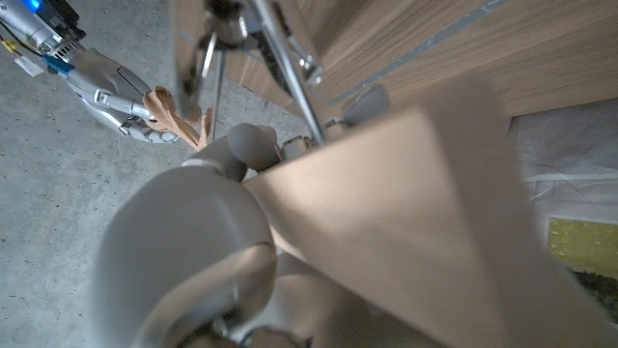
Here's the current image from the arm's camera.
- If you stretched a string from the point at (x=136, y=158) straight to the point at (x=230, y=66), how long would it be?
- 40 cm
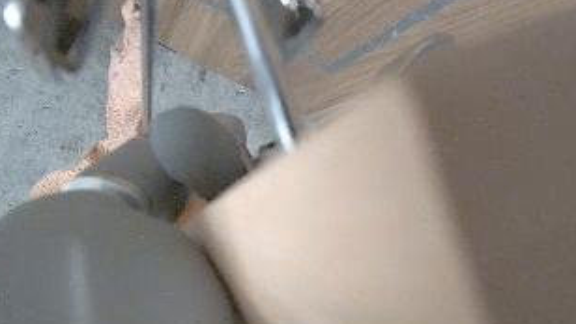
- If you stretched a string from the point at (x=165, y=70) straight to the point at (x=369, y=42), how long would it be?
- 42 cm
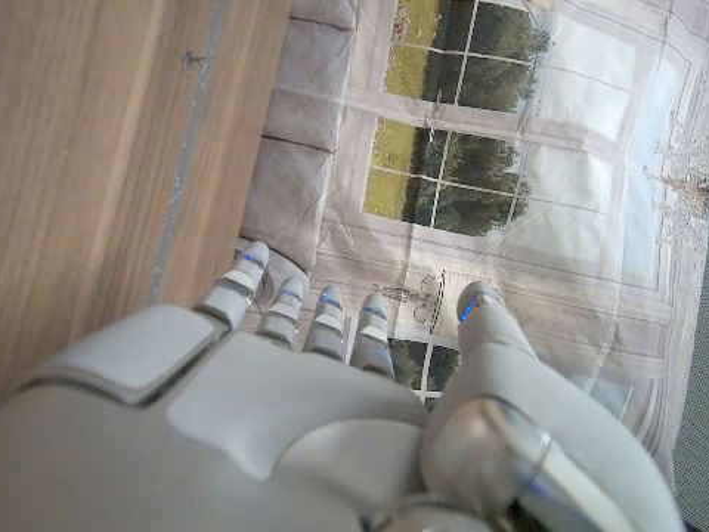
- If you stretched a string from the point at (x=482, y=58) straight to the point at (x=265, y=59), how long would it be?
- 35 cm
